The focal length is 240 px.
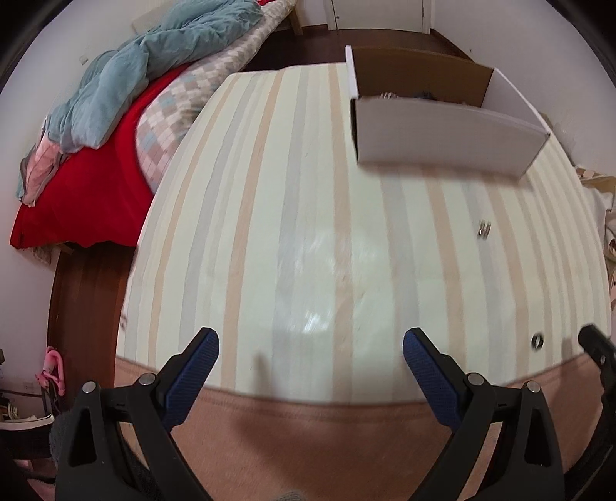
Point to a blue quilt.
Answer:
(126, 77)

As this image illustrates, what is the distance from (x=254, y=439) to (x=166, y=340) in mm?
110

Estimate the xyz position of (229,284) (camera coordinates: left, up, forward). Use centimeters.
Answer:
(6.3, -1.8, 17.6)

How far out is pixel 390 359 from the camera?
0.455ft

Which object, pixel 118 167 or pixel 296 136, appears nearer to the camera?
pixel 296 136

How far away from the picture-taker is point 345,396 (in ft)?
0.45

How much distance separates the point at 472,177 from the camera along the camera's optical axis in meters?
0.17

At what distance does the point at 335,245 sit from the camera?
17.2 centimetres

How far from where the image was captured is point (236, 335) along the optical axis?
0.532 ft

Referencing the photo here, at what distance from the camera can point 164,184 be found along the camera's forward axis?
23.7cm

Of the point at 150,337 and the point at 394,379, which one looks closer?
the point at 394,379

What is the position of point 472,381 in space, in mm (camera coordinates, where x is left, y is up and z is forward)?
(-60, -44, 63)

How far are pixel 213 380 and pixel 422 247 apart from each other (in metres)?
0.19

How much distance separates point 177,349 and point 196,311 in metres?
0.04

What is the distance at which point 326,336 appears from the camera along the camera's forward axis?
151 millimetres

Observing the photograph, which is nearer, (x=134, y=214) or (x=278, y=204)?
(x=278, y=204)

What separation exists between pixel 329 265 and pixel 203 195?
0.15 m

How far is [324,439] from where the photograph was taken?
12.7 centimetres

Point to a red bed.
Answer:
(88,184)
